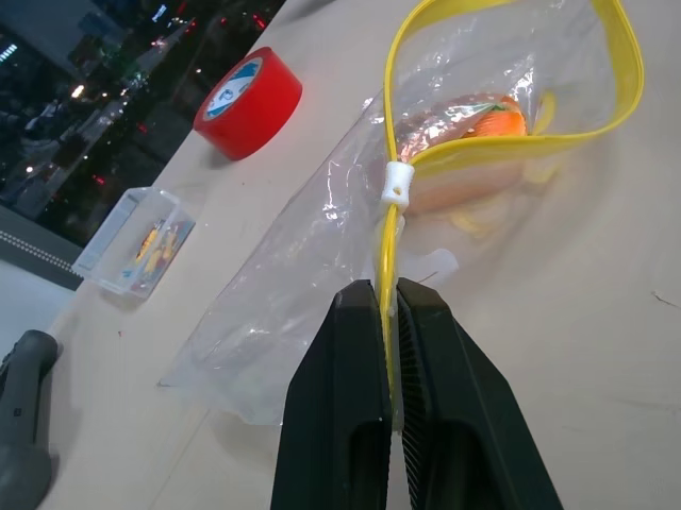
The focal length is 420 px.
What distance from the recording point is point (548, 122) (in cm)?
18.0

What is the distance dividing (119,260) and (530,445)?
1.530ft

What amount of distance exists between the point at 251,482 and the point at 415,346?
151mm

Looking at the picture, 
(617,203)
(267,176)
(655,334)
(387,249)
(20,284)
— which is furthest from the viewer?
(20,284)

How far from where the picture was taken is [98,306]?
0.442 metres

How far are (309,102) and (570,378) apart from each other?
33.0cm

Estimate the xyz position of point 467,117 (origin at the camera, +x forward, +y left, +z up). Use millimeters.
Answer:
(170, -52, 57)

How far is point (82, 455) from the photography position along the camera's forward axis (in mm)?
296

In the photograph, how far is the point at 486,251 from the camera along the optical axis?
0.570ft

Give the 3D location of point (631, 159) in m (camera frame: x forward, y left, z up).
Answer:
(0.154, -0.108, 0.037)

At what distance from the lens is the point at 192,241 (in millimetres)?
384

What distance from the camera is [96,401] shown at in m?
0.328

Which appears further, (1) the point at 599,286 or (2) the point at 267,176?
(2) the point at 267,176

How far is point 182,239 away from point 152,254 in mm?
30

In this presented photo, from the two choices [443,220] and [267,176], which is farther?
[267,176]

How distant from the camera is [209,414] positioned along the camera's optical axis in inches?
8.99

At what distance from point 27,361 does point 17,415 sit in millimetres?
75

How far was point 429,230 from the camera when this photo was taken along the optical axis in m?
0.199

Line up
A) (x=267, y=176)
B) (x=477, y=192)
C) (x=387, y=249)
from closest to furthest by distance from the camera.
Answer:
(x=387, y=249) → (x=477, y=192) → (x=267, y=176)

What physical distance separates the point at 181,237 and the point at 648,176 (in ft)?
1.161

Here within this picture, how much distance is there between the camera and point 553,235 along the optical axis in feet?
0.519

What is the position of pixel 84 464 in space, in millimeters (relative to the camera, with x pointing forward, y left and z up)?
(286, 175, -142)
